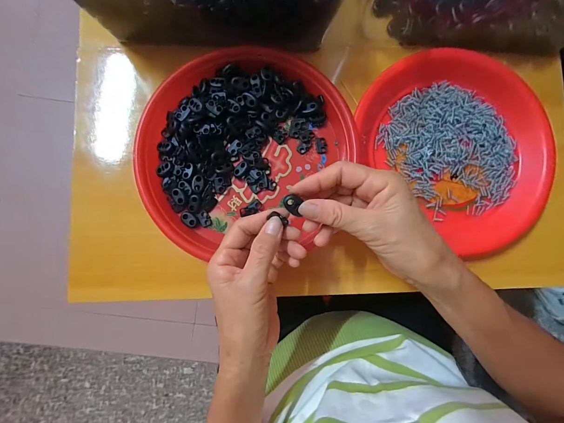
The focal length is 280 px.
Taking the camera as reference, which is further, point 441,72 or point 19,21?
point 19,21

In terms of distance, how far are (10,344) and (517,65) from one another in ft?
4.246

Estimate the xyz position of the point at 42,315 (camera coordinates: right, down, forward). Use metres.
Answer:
(-0.688, 0.298, 0.795)

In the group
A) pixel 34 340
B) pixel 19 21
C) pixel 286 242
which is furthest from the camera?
pixel 19 21

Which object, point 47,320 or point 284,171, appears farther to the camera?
point 47,320

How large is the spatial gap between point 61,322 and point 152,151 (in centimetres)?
81.6

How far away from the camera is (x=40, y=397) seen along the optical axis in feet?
2.547

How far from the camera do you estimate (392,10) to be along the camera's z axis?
343 millimetres

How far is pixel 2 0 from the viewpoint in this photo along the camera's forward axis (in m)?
1.338

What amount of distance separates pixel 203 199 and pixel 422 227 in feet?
0.736

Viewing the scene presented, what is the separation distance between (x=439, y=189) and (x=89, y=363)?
0.978m

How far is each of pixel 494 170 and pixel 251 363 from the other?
344 mm

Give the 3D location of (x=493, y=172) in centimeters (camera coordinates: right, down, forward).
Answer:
(25.2, -4.7, 33.1)

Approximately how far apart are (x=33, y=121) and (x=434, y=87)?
1.947 metres

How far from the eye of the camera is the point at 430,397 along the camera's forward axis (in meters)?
0.236

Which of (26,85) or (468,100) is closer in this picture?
(468,100)

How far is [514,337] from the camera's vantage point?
23.0 centimetres

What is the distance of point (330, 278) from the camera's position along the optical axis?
1.055 feet

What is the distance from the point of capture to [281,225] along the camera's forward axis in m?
0.240

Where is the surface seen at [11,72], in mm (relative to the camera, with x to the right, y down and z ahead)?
(-1353, -693, 1390)

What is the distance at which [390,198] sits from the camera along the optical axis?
21.6cm

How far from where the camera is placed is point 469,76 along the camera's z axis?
333 millimetres

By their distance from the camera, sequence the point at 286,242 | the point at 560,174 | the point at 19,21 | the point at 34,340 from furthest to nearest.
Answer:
the point at 19,21 > the point at 34,340 > the point at 560,174 > the point at 286,242
